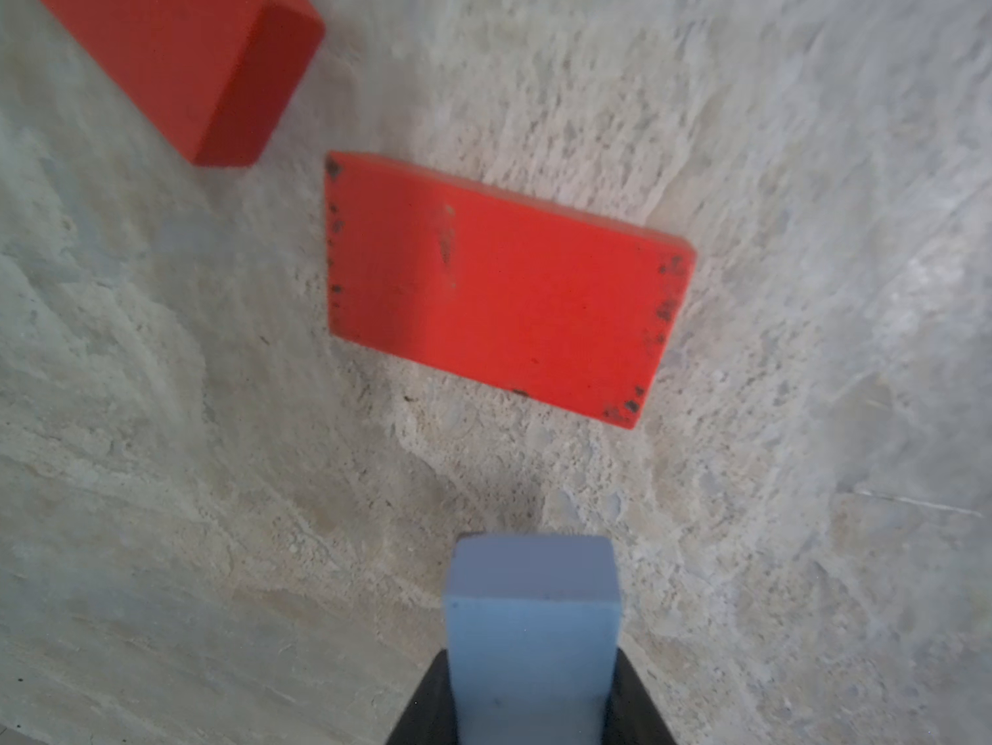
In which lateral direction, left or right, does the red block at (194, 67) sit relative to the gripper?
The answer is left.

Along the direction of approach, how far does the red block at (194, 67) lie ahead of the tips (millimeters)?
Estimated 20 mm.

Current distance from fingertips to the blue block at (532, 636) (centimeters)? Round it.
Distance is 3 cm.

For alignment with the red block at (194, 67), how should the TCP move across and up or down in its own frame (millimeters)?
It's 51 mm to the left and 102 mm up in the gripper's frame.

